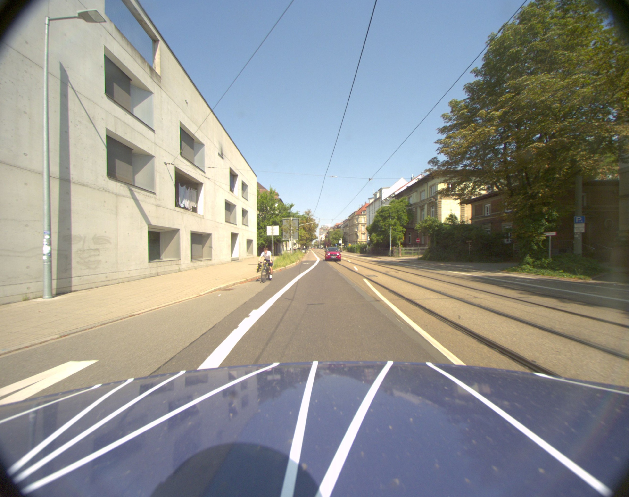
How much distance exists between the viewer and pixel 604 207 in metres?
20.4

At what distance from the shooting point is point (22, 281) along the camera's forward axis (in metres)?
6.32

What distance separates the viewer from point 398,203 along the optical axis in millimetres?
39695

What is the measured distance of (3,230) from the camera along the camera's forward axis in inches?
234

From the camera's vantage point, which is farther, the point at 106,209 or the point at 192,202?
the point at 192,202

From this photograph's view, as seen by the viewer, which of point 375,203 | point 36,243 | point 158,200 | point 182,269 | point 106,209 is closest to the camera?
point 36,243

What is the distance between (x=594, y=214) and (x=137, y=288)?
1375 inches

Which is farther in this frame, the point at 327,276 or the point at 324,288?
the point at 327,276

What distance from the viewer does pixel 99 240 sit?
8.60 m

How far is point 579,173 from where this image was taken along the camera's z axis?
11.8m

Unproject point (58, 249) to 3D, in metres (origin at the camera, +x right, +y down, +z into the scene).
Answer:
(-8.39, -0.04, 7.20)

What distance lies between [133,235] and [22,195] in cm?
401

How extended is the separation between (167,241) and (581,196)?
34861mm

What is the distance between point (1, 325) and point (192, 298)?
402cm

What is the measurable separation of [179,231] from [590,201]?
34.9 metres

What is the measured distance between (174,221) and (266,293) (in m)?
8.70

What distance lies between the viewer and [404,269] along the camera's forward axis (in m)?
15.0

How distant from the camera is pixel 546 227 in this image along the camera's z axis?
1303 centimetres

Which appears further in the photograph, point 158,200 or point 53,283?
point 158,200

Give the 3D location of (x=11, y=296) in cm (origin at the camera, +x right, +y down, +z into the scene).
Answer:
(-836, 125, 606)

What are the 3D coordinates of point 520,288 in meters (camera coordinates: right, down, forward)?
(7.72, 1.42, 8.34)

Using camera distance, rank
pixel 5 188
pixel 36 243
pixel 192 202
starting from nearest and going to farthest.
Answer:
pixel 5 188 < pixel 36 243 < pixel 192 202

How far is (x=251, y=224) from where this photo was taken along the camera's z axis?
97.7 feet
